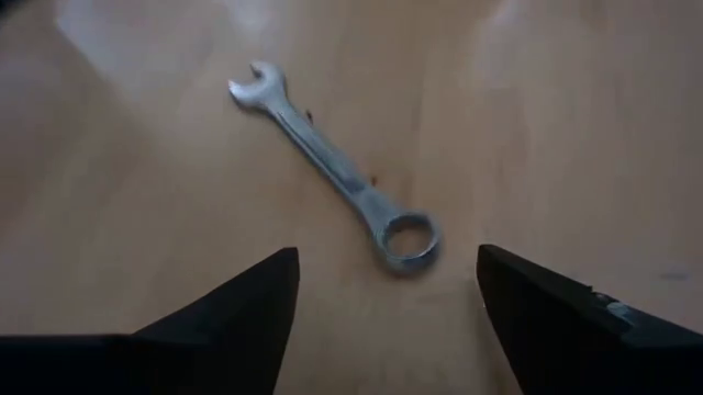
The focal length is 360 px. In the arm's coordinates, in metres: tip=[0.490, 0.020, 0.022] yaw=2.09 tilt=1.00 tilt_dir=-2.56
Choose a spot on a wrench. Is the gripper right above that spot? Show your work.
Wrench: at (259, 94)
Where the gripper would land: (388, 285)
Gap right in the picture ≈ -0.058 m
Gap up in the picture ≈ 0.101 m
Picture right, in the arm's axes = (cos(yaw), sin(yaw)) = (cos(2.09), sin(2.09)) = (-0.496, 0.868)
Picture up, in the arm's axes = (-sin(yaw), cos(yaw)) = (-0.868, -0.496)
Move = gap right × picture right + gap up × picture up = -0.058 × (-0.496, 0.868) + 0.101 × (-0.868, -0.496) = (-0.059, -0.100) m
Goal = tip + move = (0.490, 0.020) + (-0.059, -0.100) = (0.431, -0.080) m
Distance to move = √((-0.059)² + (-0.100)²) = 0.116 m
Lined up (within 0.02 m)? 0.116 ≥ 0.02, so no
